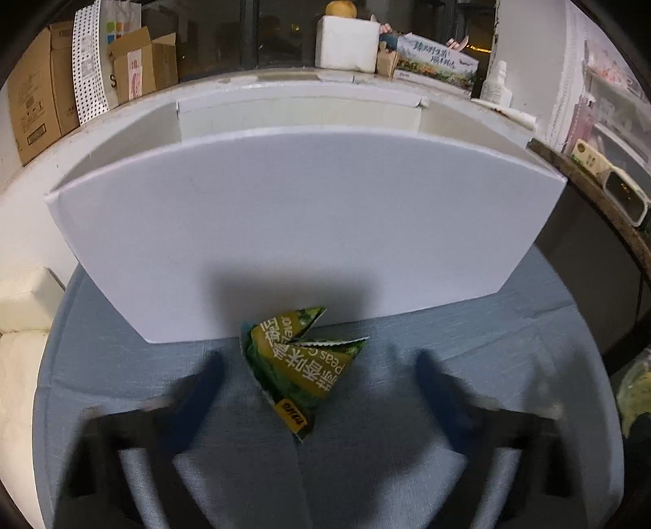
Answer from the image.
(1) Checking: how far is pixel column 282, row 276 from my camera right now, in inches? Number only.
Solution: 4.4
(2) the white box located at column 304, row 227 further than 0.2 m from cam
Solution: No.
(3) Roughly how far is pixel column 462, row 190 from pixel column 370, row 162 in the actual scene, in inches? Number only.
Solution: 1.8
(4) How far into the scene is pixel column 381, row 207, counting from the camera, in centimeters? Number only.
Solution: 9.1
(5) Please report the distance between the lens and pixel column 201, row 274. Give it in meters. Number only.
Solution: 0.101
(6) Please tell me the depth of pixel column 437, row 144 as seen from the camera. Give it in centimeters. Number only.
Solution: 7.2
